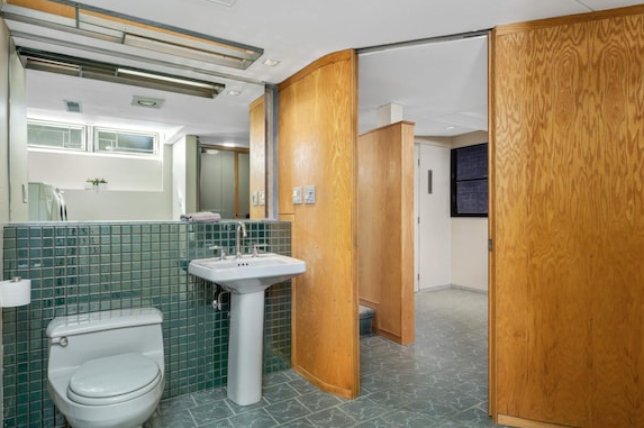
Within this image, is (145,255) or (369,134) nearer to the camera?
(145,255)

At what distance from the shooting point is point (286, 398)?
2361mm

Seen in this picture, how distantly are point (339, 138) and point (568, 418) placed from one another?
6.67 ft

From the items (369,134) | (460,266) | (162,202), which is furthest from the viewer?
(460,266)

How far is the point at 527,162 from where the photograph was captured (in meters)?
2.08

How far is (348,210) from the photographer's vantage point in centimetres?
238

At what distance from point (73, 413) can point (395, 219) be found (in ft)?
8.91

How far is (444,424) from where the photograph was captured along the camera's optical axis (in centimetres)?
208

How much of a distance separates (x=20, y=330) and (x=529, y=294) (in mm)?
2788

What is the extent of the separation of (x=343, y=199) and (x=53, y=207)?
1.74 metres

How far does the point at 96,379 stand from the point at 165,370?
2.55ft

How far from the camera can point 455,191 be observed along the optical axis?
560cm

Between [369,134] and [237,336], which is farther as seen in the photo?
[369,134]

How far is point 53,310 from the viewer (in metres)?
2.00

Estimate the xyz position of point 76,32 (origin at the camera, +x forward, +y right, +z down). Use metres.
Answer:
(1.99, -1.36, -1.01)

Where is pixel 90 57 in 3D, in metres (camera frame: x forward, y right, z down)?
(2.28, -1.46, -0.99)

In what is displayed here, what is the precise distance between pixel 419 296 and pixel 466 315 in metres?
0.97

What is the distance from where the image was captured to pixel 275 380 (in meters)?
2.63

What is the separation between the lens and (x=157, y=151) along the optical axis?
98.3 inches

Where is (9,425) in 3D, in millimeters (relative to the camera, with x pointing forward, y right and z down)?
(1886, -1668, 1128)

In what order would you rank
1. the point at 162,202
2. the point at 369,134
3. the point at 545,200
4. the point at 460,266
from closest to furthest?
1. the point at 545,200
2. the point at 162,202
3. the point at 369,134
4. the point at 460,266

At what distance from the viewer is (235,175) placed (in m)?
2.86

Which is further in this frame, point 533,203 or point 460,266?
point 460,266
